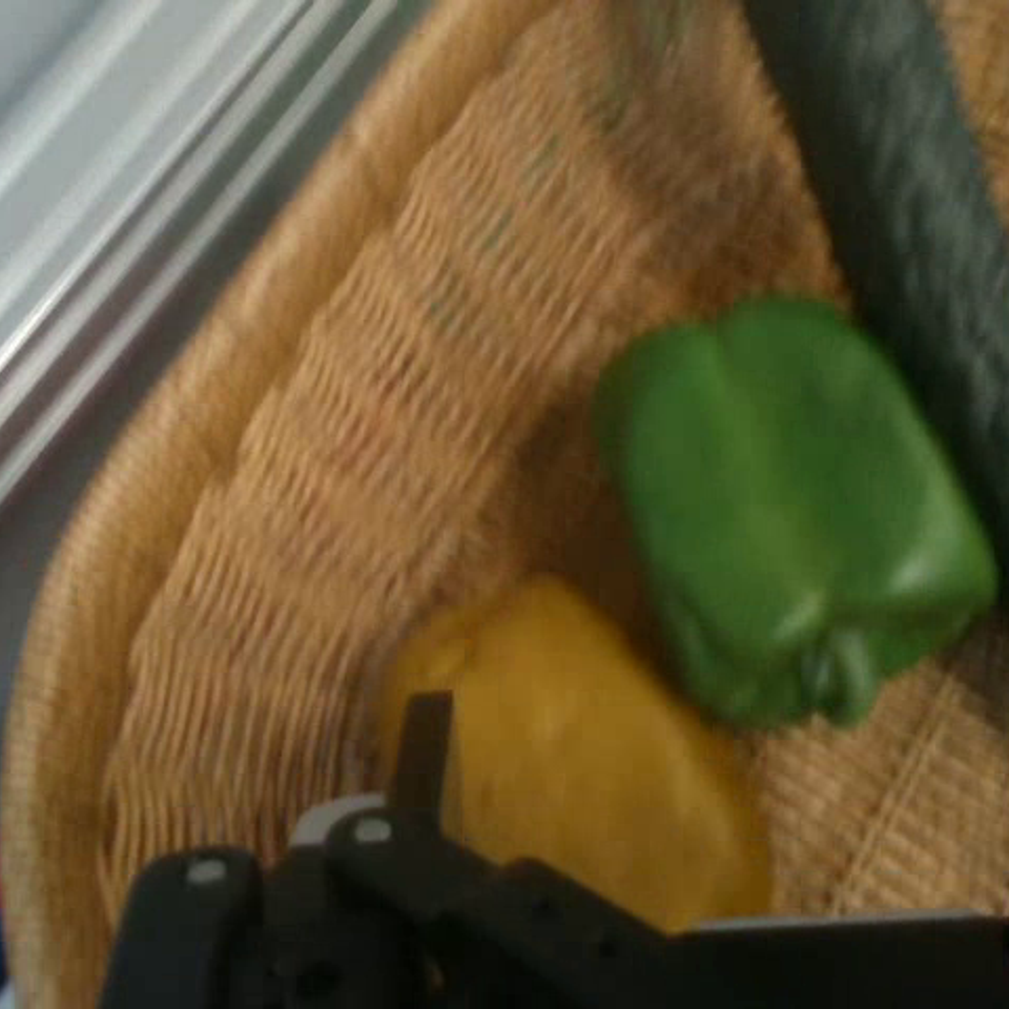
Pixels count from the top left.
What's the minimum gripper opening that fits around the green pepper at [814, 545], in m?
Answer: 0.058 m wide.
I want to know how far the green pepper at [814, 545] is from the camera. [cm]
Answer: 23.0 cm.
